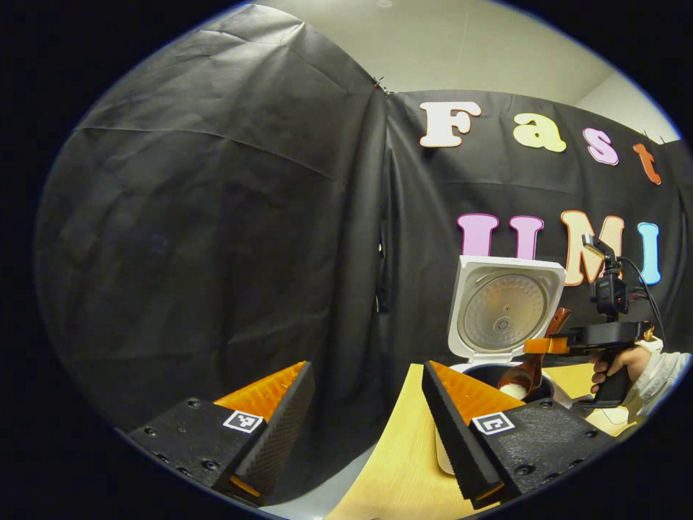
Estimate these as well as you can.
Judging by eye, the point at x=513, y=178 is 63 cm from the camera.
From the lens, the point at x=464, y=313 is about 39 cm away.
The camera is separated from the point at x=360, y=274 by 72 cm.
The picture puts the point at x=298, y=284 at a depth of 48 cm.
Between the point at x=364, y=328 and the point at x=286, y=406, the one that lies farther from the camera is the point at x=364, y=328.
